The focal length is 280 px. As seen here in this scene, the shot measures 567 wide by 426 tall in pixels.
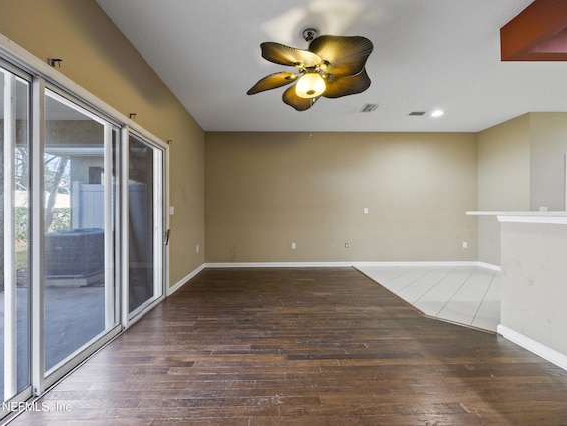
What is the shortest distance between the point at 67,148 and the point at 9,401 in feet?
5.15

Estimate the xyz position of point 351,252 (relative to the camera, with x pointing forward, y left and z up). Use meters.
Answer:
(5.55, -1.36, -0.80)

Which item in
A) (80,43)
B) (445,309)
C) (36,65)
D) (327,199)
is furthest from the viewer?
(327,199)

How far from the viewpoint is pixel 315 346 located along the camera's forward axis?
221 centimetres

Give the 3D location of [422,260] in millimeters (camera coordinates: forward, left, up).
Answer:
(5581, -2794, -967)

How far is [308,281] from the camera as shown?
4.30 meters

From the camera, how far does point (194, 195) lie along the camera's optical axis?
478 centimetres

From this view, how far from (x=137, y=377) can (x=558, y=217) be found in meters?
3.06

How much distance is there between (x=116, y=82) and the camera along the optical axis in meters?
2.36

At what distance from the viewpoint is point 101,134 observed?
7.71 feet

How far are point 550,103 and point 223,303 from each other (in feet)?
17.8

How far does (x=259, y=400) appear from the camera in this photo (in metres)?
1.59

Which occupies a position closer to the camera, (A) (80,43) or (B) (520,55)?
(A) (80,43)

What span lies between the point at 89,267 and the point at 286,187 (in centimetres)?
381

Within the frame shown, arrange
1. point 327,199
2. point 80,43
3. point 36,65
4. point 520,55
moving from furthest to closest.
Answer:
point 327,199 > point 520,55 > point 80,43 > point 36,65

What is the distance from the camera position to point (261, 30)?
242cm

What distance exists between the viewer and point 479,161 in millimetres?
5557

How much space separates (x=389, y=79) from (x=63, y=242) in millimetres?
3653

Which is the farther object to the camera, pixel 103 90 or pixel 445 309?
pixel 445 309

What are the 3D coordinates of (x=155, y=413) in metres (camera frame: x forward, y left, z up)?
(1.48, 0.69, -1.08)

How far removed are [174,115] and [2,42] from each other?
2.51 metres

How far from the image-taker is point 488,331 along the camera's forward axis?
2.48 meters
